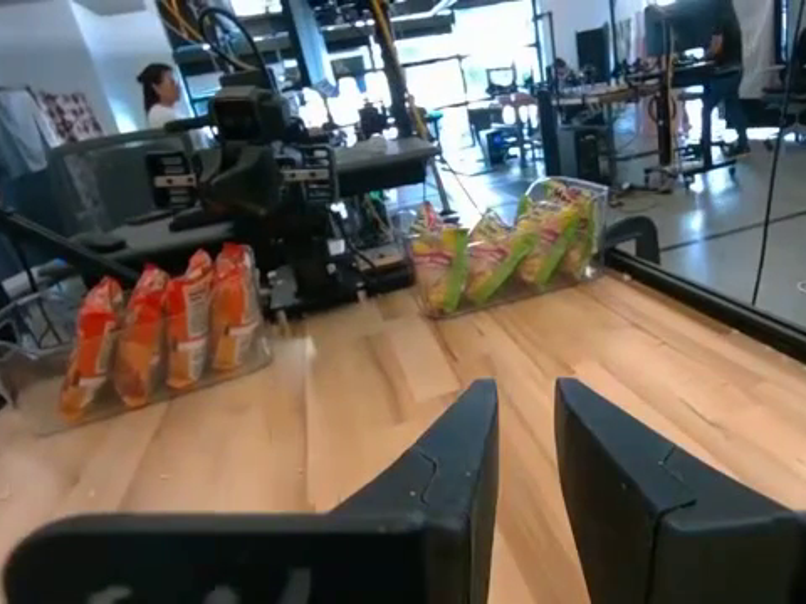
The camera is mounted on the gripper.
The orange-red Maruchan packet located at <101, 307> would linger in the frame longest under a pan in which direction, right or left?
left
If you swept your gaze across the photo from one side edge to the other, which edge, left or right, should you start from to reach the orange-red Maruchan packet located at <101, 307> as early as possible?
left
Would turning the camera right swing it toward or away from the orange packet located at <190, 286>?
away from
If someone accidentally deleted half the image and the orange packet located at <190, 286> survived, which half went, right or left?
right
